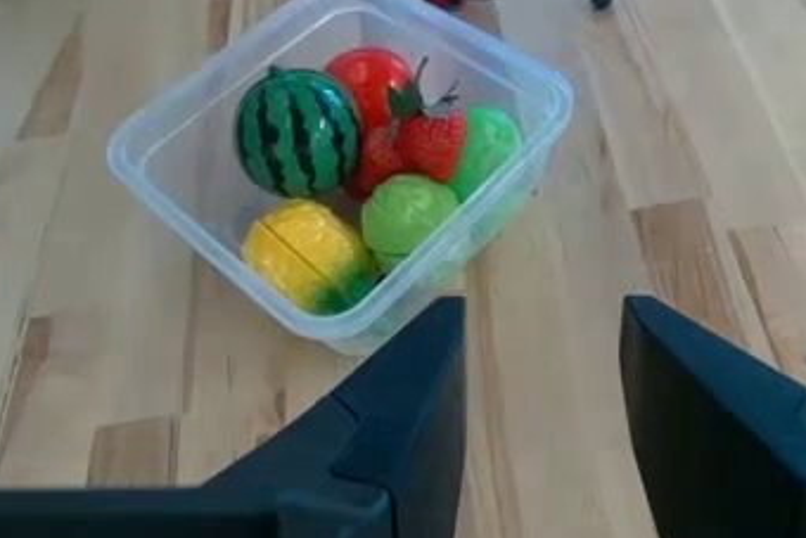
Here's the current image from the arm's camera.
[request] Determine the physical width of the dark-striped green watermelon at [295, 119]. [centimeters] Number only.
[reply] 5.9
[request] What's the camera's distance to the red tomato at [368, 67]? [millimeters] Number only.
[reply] 400
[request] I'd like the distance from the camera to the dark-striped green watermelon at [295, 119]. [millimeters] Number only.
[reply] 369
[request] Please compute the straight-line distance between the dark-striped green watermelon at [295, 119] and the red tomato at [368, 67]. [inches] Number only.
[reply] 2.0
